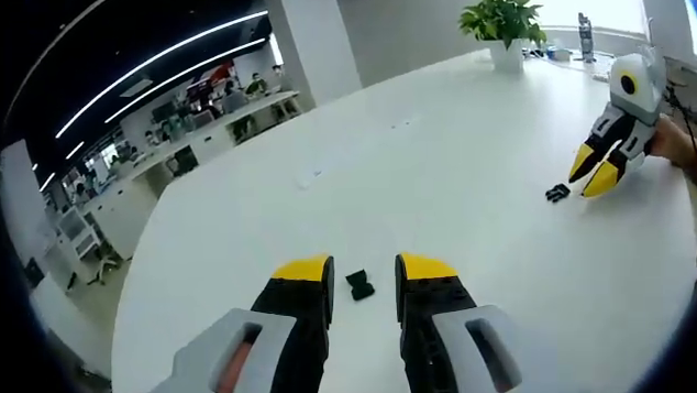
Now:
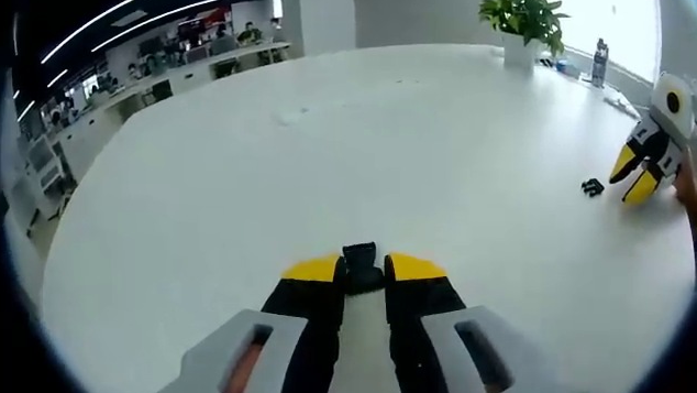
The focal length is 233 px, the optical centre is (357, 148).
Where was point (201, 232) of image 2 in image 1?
[259, 274]
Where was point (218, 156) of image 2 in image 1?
[258, 219]
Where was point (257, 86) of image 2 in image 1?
[276, 149]
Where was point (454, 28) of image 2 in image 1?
[447, 39]
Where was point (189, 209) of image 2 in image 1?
[246, 260]
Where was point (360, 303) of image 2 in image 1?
[362, 299]
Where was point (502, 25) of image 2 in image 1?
[483, 35]
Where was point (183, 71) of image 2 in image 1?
[201, 134]
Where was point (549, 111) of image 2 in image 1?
[528, 118]
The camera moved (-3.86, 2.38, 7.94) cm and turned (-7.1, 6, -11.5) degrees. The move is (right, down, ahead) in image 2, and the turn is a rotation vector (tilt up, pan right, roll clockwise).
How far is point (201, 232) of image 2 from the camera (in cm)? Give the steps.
Match in image 1: (259, 274)
Lens distortion: too large to triangulate
Depth ≈ 14.0 cm
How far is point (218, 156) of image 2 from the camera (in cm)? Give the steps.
Match in image 1: (258, 219)
Lens distortion: too large to triangulate
Depth ≈ 23.3 cm
